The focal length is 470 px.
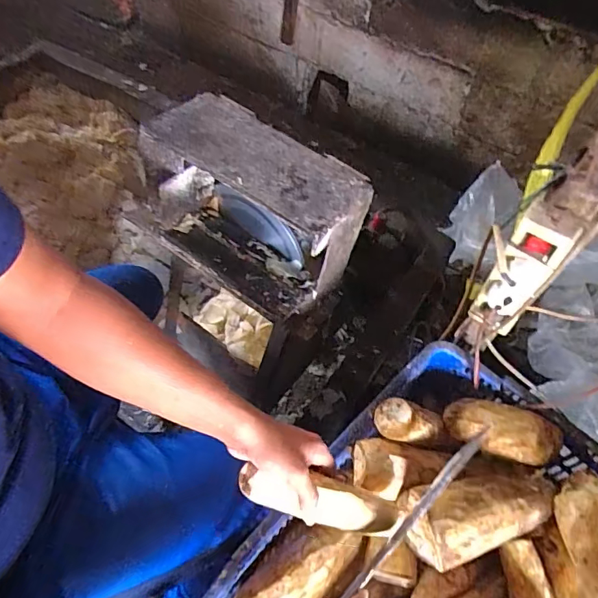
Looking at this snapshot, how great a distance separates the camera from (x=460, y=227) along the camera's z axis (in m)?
1.673

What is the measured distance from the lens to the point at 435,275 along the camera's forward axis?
1380mm

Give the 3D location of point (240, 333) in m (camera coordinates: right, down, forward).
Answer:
(-0.134, 0.080, 1.081)

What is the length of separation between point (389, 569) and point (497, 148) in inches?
61.74

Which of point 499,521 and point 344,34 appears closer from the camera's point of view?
point 499,521

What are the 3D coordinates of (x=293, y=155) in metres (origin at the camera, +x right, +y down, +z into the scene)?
(-0.009, -0.223, 0.727)

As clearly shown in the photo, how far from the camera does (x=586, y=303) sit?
4.171 ft

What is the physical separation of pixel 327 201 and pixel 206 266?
8.68 inches

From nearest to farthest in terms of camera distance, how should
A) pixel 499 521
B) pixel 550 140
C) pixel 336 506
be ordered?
pixel 336 506, pixel 499 521, pixel 550 140

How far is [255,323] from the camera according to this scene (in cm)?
106.1

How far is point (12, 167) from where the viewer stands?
1410mm

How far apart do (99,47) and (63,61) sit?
66.1 centimetres

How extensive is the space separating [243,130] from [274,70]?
4.490 feet

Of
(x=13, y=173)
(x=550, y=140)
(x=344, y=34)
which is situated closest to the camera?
(x=550, y=140)

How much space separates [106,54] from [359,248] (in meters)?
1.735

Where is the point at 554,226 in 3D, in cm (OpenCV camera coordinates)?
(26.1, -7.4, 47.8)

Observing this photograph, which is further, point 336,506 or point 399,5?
point 399,5

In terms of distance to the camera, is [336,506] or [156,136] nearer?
[336,506]

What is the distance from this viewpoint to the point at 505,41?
1.417 meters

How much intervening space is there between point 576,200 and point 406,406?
0.317 metres

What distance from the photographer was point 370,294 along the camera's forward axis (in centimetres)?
136.9

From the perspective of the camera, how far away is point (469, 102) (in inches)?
65.23

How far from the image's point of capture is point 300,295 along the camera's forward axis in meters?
0.763
